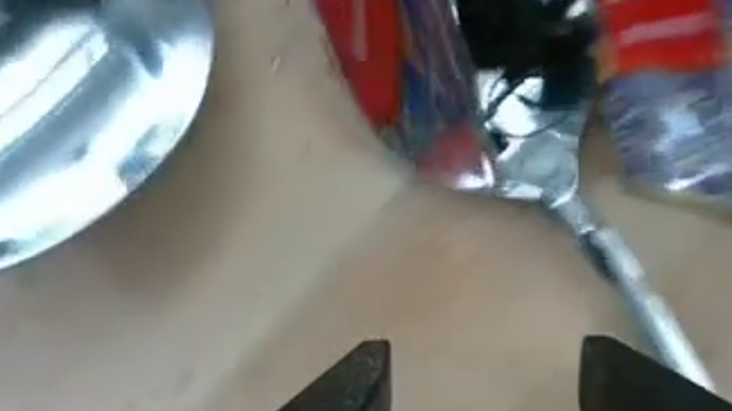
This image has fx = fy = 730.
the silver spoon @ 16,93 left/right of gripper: Left.
